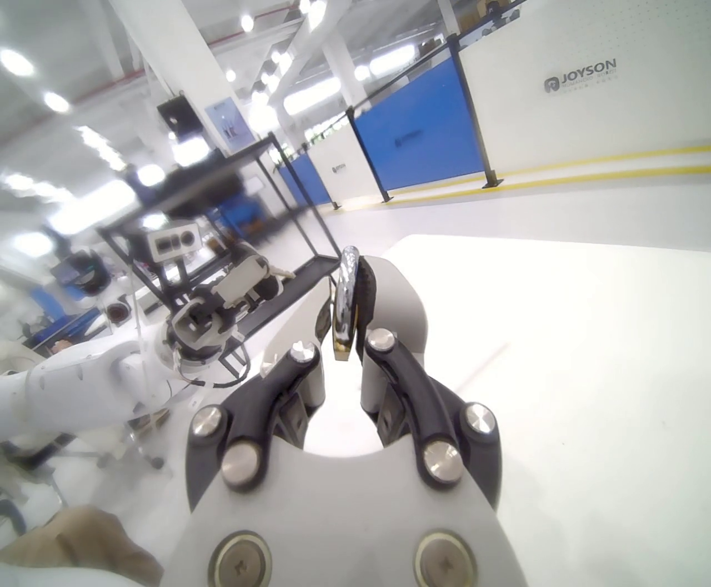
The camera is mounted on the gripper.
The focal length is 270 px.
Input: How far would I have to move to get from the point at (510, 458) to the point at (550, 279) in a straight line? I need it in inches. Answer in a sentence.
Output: The actual distance between the point at (510, 458) and the point at (550, 279) is close to 11.1 in.
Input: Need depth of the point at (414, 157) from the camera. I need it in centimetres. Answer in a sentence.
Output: Measured from the camera, the point at (414, 157) is 287.4 cm away.
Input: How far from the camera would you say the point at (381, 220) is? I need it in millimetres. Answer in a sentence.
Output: The point at (381, 220) appears at a camera distance of 3053 mm.
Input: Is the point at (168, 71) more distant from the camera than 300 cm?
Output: no
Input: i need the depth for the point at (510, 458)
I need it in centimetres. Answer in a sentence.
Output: Measured from the camera, the point at (510, 458) is 25.0 cm away.
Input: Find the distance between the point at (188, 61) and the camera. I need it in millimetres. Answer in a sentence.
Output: From the viewpoint of this photo, the point at (188, 61) is 1878 mm away.
